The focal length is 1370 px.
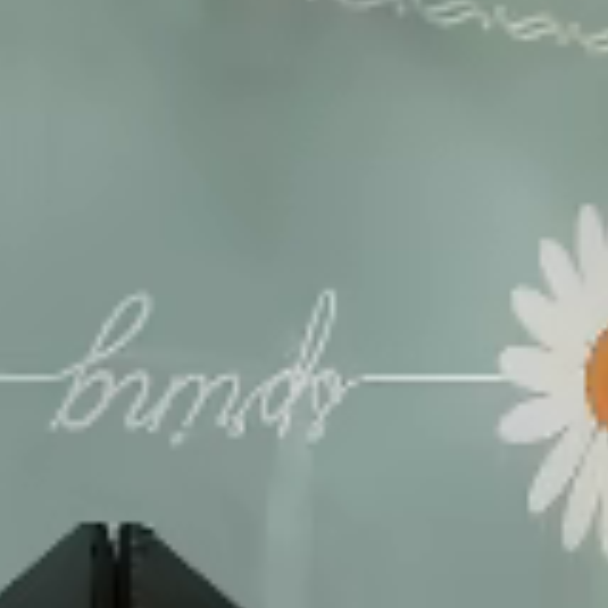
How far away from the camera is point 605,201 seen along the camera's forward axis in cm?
47.9

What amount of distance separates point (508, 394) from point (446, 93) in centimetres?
9.8

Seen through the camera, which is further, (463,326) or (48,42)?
(463,326)

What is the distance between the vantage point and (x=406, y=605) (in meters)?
0.419

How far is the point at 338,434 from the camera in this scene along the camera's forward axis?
1.324 feet

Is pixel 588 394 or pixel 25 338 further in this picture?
pixel 588 394

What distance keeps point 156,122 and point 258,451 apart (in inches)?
3.79

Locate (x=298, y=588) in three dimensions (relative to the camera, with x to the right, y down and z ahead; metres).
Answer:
(-0.002, 0.082, 0.394)

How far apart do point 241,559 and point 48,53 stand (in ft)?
0.486

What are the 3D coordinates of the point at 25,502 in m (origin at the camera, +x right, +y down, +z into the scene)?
(-0.070, 0.050, 0.340)

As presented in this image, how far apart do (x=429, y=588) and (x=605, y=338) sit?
0.111 metres

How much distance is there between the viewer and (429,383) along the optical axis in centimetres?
42.6

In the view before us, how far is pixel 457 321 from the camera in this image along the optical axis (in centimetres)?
43.4

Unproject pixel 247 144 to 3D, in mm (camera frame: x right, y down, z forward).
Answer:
(-16, -45, 387)

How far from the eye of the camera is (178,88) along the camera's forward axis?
373 mm

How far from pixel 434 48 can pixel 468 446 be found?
12.4 centimetres

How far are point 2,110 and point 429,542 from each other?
0.187 meters

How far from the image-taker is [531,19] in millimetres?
459

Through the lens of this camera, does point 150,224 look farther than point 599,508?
No

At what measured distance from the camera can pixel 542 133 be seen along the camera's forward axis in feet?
1.512

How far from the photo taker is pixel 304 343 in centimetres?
39.7
